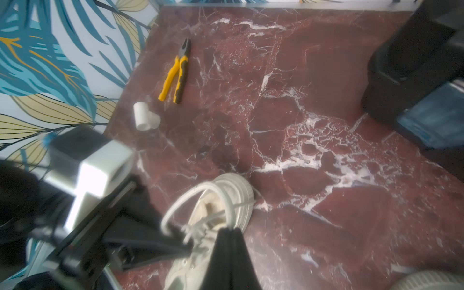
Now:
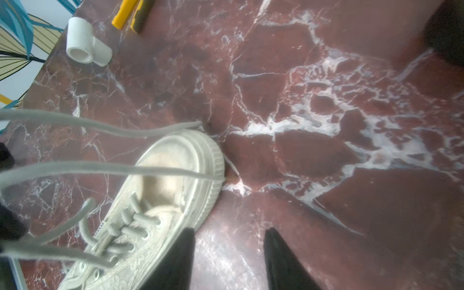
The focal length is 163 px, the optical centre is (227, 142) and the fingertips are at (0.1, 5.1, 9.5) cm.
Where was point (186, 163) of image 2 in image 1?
[232, 197]
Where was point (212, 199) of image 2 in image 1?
[248, 216]
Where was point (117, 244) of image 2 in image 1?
[200, 248]
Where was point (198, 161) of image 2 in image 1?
[239, 195]
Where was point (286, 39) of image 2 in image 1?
[281, 107]
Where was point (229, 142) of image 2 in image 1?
[254, 177]
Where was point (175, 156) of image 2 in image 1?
[225, 194]
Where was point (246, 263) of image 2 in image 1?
[275, 253]
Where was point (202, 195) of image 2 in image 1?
[244, 214]
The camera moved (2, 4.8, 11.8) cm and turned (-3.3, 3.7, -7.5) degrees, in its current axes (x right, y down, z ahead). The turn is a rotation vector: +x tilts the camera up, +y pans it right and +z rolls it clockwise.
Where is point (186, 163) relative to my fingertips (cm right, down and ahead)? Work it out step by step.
In image 1: (232, 197)
Lens distortion: small
With the camera's turn undone = (232, 197) rotated by (3.3, -3.7, 7.5) degrees = (215, 186)
Parallax in x = 215 - 186 = 29 px
Pixels from centre = 215 - 227 = -12 px
Depth = (focal length * move right - pixels from centre * move ahead) / parallax = (163 * 2 - (-12) * 11.8) / 29 = (326 - (-141.6)) / 29 = 467.6 / 29 = 16.1 cm
Right of the camera ~ -4.1 cm
Down from the camera ~ 1.9 cm
From the fingertips = (right, down, depth) - fingertips = (-4.1, 1.9, 16.1) - (0.1, 5.1, 9.5) = (-4.2, -3.2, 6.6) cm
If I closed now, would that point be between the fingertips? no
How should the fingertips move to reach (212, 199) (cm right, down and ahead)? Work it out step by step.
In image 1: (248, 216)
Lens distortion: small, but non-square pixels can throw off triangulation
Depth ~ 17.3 cm
Right of the camera ~ -1.7 cm
Down from the camera ~ 5.7 cm
From the fingertips = (right, down, depth) - fingertips = (-1.7, 5.7, 17.3) - (0.1, 5.1, 9.5) = (-1.8, 0.6, 7.8) cm
If I closed now, would that point be between the fingertips? no
